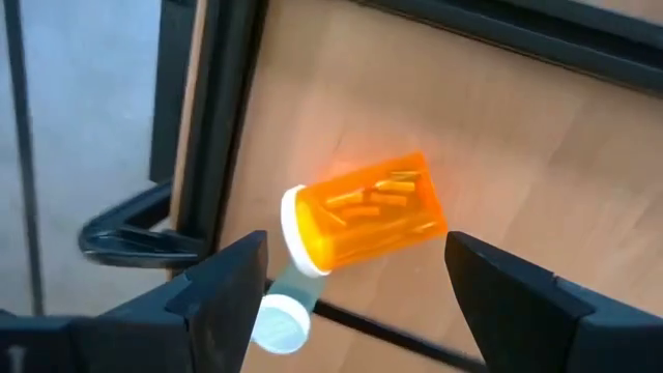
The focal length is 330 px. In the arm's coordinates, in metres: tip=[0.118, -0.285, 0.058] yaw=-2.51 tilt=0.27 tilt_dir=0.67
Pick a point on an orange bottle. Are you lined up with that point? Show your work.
Orange bottle: pixel (365, 213)
Going straight down, the gripper lands at: (384, 175)
Offset right in the image ≈ -0.008 m
Offset up in the image ≈ -0.020 m
Image right, in the arm's axes = (cos(yaw), sin(yaw)) = (cos(-2.51), sin(-2.51)) = (-0.807, -0.590)
Image up, in the arm's axes = (-sin(yaw), cos(yaw)) = (0.590, -0.807)
Move = offset right · image right + offset up · image up = -0.008 · (-0.807, -0.590) + (-0.020) · (0.590, -0.807) = (-0.005, 0.021) m
Goal = tip + move = (0.118, -0.285) + (-0.005, 0.021) = (0.113, -0.264) m
Distance to move = √((-0.005)² + 0.021²) = 0.022 m
Lined up (within 0.02 m)? 0.022 ≥ 0.02, so no
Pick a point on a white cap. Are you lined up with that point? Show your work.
White cap: pixel (282, 326)
Going straight down, the gripper lands at: (384, 175)
Offset right in the image ≈ -0.035 m
Offset up in the image ≈ -0.054 m
Image right, in the arm's axes = (cos(yaw), sin(yaw)) = (cos(-2.51), sin(-2.51)) = (-0.807, -0.590)
Image up, in the arm's axes = (-sin(yaw), cos(yaw)) = (0.590, -0.807)
Move = offset right · image right + offset up · image up = -0.035 · (-0.807, -0.590) + (-0.054) · (0.590, -0.807) = (-0.004, 0.064) m
Goal = tip + move = (0.118, -0.285) + (-0.004, 0.064) = (0.114, -0.221) m
Distance to move = √((-0.004)² + 0.064²) = 0.064 m
Lined up (within 0.02 m)? 0.064 ≥ 0.02, so no
